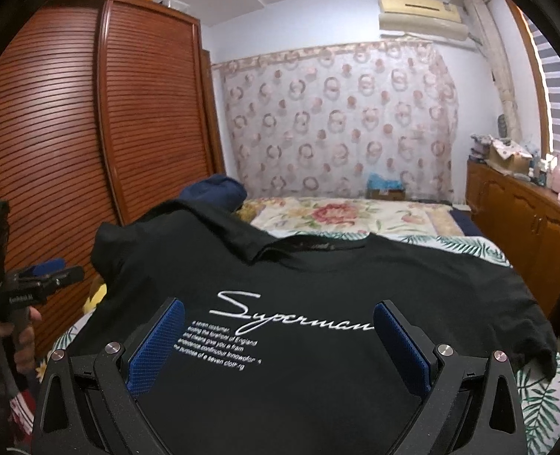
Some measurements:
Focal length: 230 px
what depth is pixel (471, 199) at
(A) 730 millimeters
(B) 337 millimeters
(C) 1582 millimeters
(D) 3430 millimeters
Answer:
(C) 1582 millimeters
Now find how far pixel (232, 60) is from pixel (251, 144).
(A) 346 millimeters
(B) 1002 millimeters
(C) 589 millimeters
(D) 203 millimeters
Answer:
(B) 1002 millimeters
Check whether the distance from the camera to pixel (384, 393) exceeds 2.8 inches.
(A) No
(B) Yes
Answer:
(B) Yes
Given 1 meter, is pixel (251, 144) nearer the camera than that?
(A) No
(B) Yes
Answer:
(A) No
